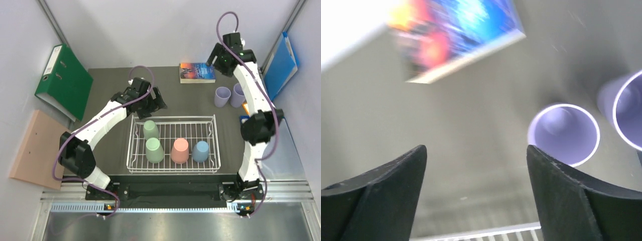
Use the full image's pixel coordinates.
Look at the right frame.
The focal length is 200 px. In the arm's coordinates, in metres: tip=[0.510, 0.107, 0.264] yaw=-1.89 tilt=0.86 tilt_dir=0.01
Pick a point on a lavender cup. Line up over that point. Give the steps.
Lavender cup: pixel (563, 134)
Going straight down, the gripper lands at: (521, 125)
Error right in the image ≈ 0.073 m
Error up in the image ≈ -0.015 m
Image right, in the arm's axes = (cos(yaw), sin(yaw)) = (cos(-1.89), sin(-1.89)) = (-0.314, -0.949)
Image up, in the arm's axes = (-sin(yaw), cos(yaw)) = (0.949, -0.314)
Move = error right * image right + error up * image up = 0.073 * (-0.314, -0.949) + (-0.015) * (0.949, -0.314) = (-0.037, -0.065) m
Goal = tip + move = (0.510, 0.107) + (-0.037, -0.065) = (0.473, 0.042) m
Length of the move = sqrt((-0.037)^2 + (-0.065)^2) = 0.075 m
Lined up to begin with (within 0.02 m)? 0.075 >= 0.02, so no
